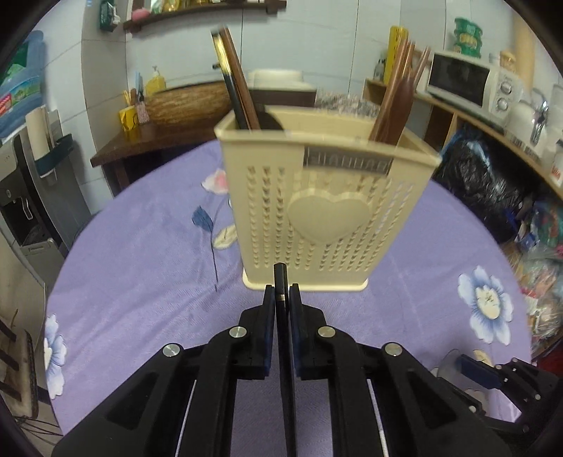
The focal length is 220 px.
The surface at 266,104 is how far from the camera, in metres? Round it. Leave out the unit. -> 0.56
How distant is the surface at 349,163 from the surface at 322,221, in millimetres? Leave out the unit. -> 46
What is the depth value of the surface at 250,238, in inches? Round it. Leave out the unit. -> 6
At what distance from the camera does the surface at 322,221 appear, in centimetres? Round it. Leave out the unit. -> 14
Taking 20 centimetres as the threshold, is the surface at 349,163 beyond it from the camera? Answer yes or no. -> no
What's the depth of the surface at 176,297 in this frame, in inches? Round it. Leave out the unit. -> 8
